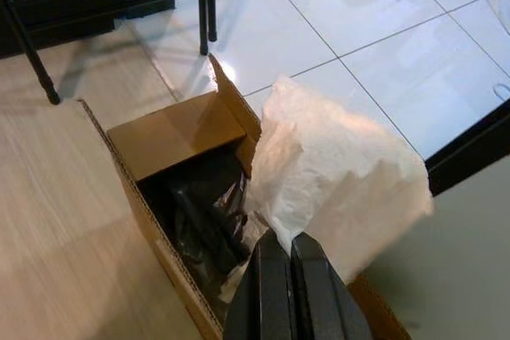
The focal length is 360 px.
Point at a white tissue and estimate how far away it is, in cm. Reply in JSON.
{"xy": [338, 179], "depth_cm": 10.8}
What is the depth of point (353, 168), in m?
0.111
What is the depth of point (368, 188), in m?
0.117
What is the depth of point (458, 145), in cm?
31.3
